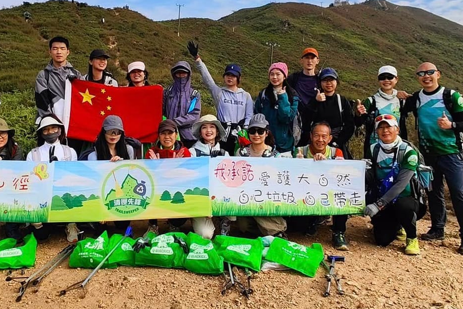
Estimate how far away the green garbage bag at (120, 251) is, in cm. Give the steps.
Endpoints: (121, 236), (121, 265)
Real size ≈ 32.1 cm
Size in pixels = 265 − 236 = 29 px
Focal length ≈ 430 px
Depth = focal length × real size ÷ size in pixels = 430 × 32.1 ÷ 29 = 476.0 cm
